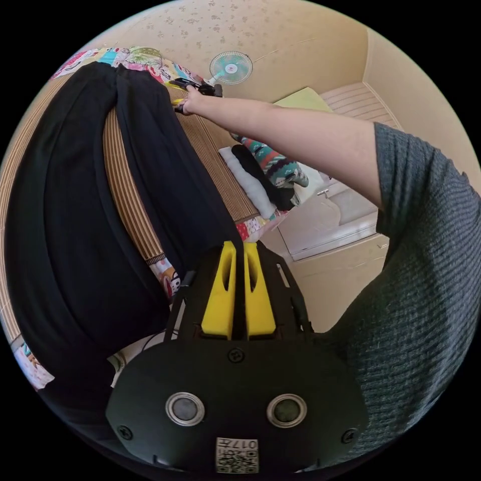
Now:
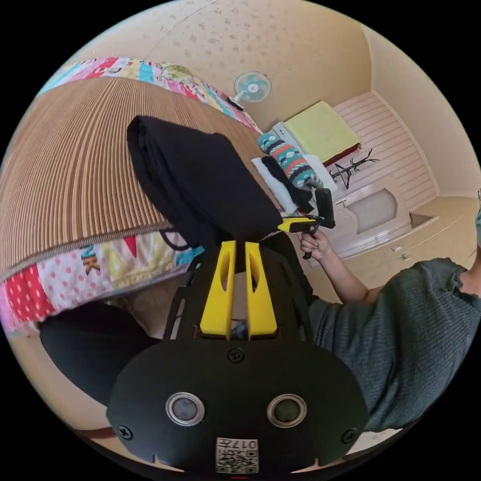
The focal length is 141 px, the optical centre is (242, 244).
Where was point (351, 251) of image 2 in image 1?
[333, 242]
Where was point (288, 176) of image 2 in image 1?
[265, 171]
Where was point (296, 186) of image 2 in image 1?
[275, 184]
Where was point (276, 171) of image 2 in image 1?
[250, 164]
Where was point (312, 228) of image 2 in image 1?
moved
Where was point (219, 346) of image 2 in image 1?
on the gripper
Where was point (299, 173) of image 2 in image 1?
[279, 167]
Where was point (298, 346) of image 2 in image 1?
on the gripper
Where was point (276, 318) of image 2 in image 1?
on the gripper
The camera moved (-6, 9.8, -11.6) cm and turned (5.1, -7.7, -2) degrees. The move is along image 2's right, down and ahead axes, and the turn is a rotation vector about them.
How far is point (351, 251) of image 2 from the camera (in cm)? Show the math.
Same point in image 1: (333, 242)
Lens distortion: too large to triangulate
Depth by eye: about 207.4 cm
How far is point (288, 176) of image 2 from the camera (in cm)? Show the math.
Same point in image 1: (265, 171)
Lens distortion: too large to triangulate
Depth by eye: about 59.5 cm
